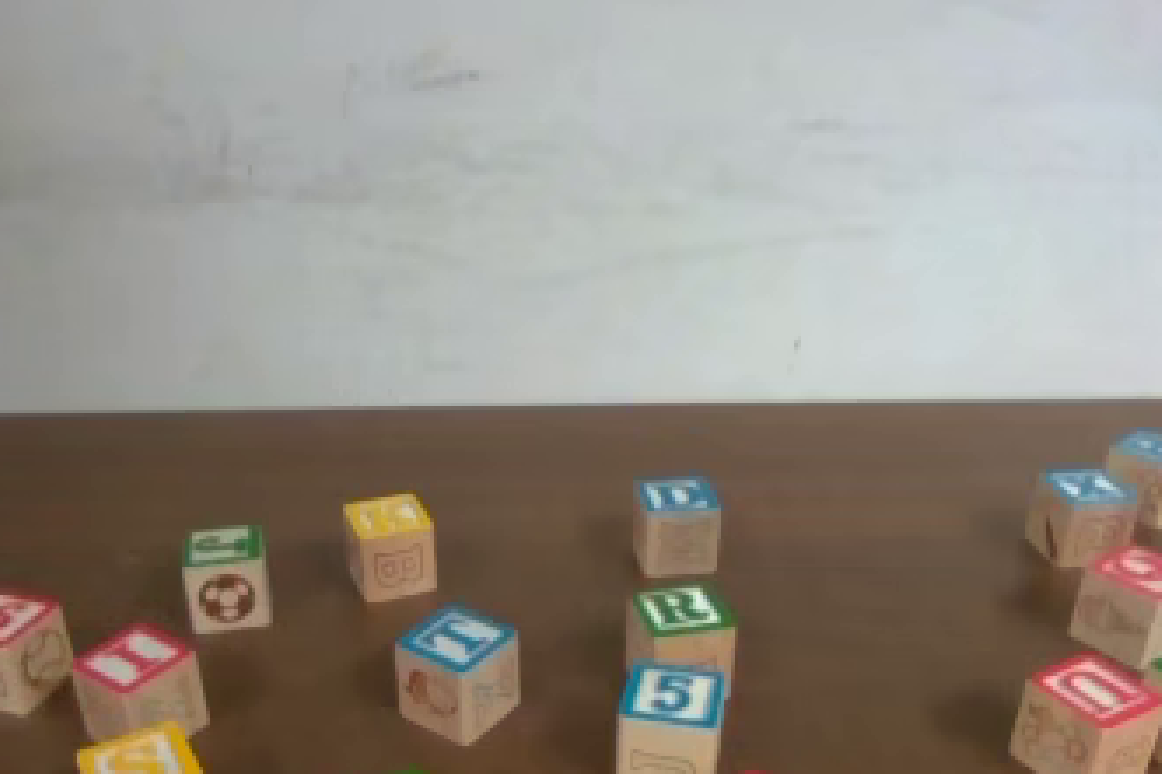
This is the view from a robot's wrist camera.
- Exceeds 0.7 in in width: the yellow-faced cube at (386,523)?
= yes
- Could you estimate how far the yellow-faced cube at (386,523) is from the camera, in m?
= 0.447
